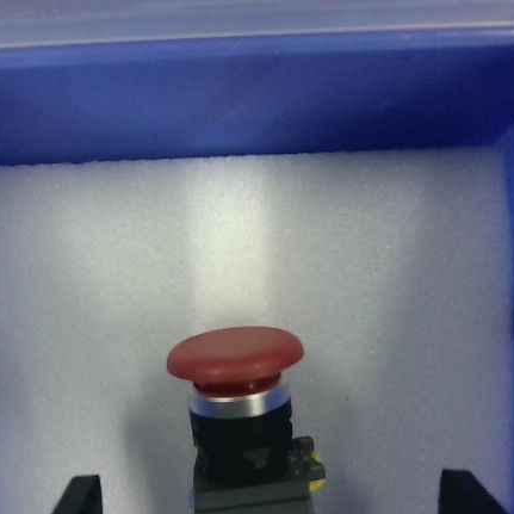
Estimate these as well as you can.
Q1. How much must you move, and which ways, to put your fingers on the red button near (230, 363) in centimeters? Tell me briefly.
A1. Approximately 1.1 cm to the left, 3.8 cm up and 0.7 cm back.

